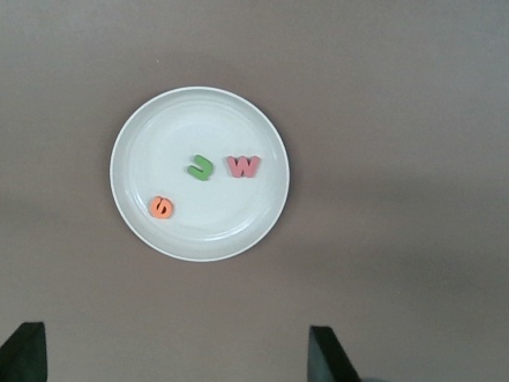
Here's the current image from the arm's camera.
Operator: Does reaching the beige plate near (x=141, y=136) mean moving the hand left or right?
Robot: Left.
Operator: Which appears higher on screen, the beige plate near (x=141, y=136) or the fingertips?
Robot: The beige plate near (x=141, y=136).
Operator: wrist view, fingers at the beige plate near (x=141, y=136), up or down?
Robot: Up.
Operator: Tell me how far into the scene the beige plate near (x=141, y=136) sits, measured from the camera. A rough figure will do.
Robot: About 20 inches.
